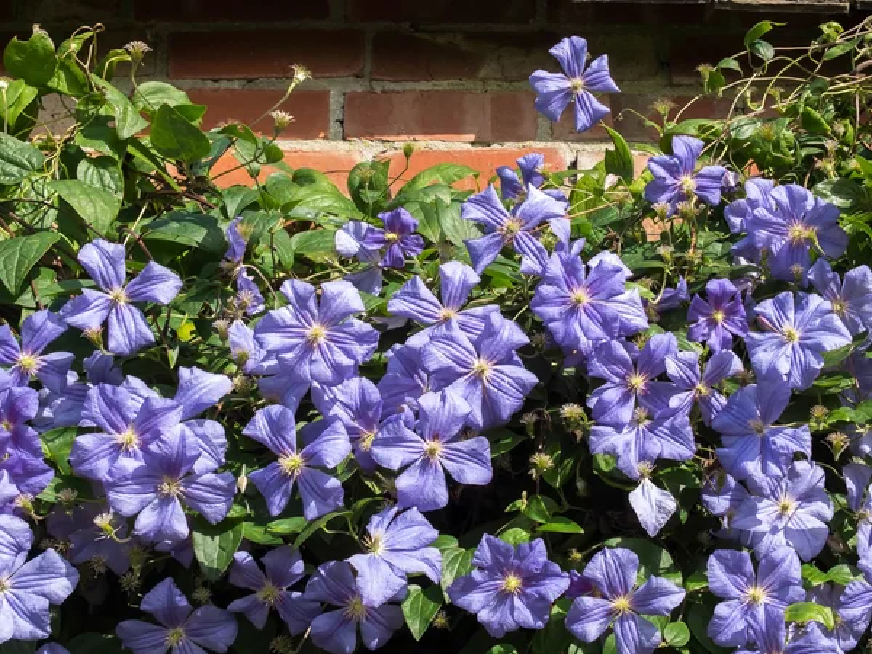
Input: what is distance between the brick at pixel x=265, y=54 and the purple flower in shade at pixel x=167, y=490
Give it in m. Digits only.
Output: 0.71
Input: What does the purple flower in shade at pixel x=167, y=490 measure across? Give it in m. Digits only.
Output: 0.11
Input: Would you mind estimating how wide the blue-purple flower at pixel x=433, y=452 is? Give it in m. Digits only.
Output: 0.09
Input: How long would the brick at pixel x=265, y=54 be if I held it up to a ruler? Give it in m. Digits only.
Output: 0.21
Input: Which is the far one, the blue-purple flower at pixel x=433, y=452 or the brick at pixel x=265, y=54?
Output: brick
